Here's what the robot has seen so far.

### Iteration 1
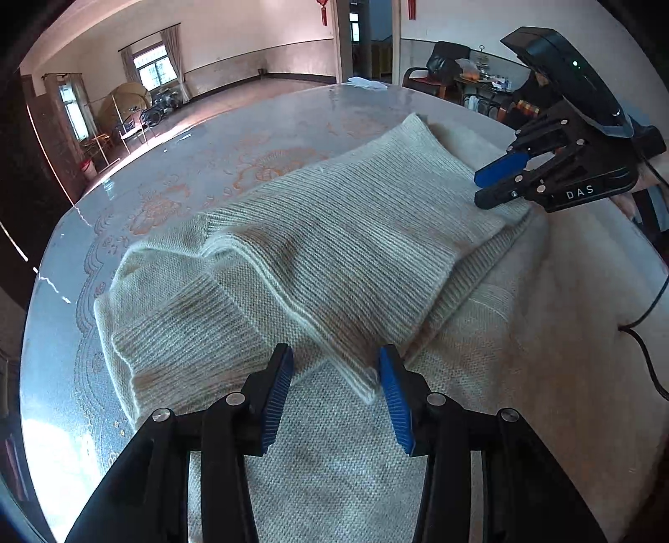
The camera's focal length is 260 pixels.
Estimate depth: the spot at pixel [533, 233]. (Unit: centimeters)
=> 18.0 centimeters.
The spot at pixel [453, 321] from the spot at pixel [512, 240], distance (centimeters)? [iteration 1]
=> 10.4 centimeters.
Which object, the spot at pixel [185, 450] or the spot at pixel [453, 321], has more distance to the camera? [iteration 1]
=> The spot at pixel [453, 321].

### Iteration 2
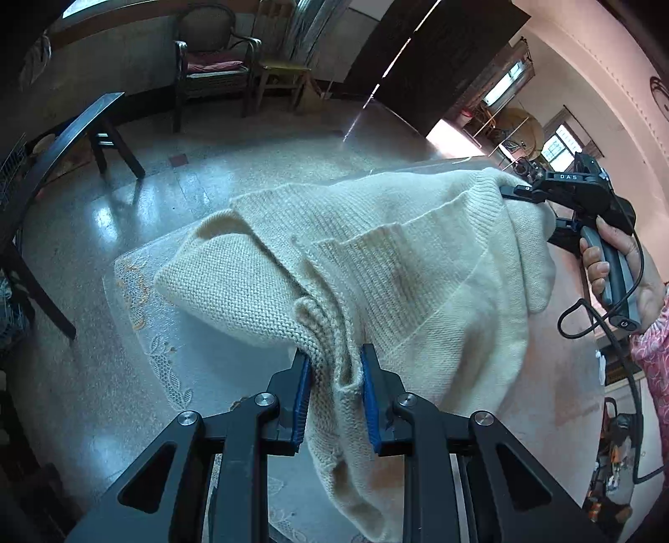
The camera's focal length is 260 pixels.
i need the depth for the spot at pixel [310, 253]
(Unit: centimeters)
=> 12.9 centimeters.
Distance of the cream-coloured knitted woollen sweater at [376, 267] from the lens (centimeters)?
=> 14.7 centimeters.
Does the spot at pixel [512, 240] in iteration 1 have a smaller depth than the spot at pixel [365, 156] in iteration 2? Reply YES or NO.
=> YES.
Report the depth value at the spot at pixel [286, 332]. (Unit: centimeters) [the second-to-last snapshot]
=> 12.2 centimeters.
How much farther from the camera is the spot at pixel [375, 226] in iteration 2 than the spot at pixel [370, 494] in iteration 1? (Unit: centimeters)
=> 7.3 centimeters.
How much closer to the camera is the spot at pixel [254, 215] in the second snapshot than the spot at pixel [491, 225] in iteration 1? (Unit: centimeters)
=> 3.1 centimeters.
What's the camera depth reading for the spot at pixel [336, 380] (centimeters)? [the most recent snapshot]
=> 10.1 centimeters.
